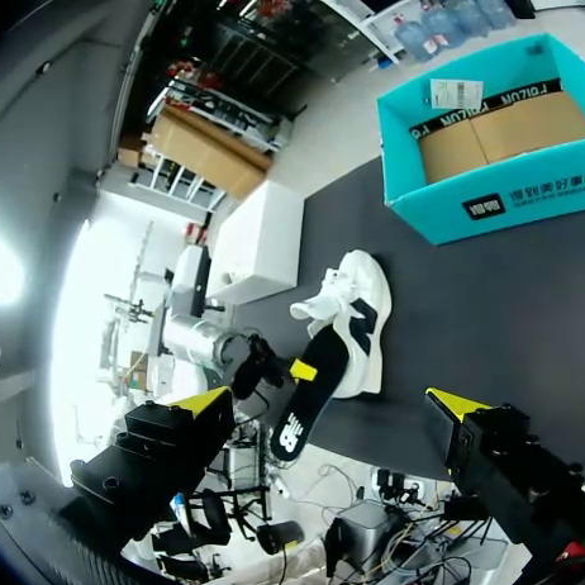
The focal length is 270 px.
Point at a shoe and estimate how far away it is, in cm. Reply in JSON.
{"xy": [351, 303], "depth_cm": 48.3}
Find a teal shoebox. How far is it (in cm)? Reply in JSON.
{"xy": [493, 167], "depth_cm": 24.1}
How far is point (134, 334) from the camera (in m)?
3.495
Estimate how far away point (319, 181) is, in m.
2.257
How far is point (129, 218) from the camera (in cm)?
380.8
